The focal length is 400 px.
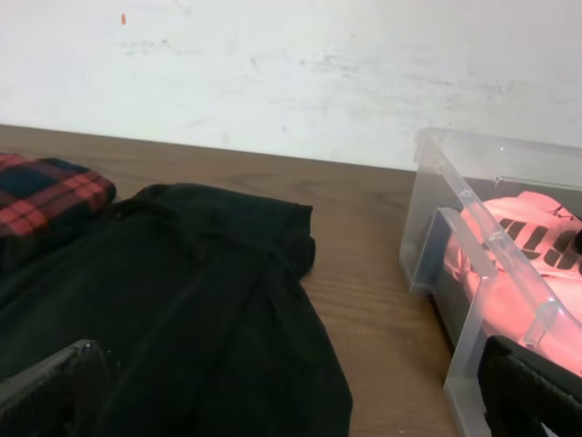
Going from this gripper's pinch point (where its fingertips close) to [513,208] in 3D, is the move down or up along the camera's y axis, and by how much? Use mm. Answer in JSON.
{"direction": "up", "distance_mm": 43}

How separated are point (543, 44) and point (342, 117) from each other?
0.935 feet

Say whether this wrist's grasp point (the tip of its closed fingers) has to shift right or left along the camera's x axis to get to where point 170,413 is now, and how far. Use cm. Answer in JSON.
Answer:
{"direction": "left", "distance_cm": 6.0}

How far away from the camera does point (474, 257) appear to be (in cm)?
26.2

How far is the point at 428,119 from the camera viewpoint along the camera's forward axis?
0.592 m

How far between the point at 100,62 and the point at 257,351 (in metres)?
0.491

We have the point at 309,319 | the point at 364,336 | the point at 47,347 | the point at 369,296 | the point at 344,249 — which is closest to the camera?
the point at 47,347

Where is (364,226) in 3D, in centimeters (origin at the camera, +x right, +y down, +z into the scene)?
(8.8, 1.0, 47.8)

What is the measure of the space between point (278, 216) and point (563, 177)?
0.961ft

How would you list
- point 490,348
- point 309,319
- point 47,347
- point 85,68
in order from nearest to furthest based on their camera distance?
point 490,348 < point 47,347 < point 309,319 < point 85,68

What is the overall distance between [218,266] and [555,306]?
0.710 feet

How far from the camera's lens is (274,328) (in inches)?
10.56

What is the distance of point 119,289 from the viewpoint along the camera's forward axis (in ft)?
0.871

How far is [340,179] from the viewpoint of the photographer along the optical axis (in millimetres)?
579

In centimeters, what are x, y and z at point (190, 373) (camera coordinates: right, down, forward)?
(-5.7, 8.8, 22.3)

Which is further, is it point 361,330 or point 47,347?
point 361,330

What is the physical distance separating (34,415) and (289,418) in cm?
18.1

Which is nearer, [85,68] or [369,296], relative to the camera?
[369,296]

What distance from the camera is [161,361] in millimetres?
223

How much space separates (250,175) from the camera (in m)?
0.552

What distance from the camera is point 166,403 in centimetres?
20.5

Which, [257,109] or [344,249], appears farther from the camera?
[257,109]

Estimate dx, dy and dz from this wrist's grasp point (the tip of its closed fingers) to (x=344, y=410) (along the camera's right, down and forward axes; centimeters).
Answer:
(3.5, 8.3, 14.3)

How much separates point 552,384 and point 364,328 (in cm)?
27.1

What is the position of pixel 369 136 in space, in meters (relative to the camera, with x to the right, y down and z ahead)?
(0.120, -0.125, 0.607)

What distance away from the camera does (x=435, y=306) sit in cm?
37.0

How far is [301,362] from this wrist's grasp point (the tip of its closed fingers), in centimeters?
16.9
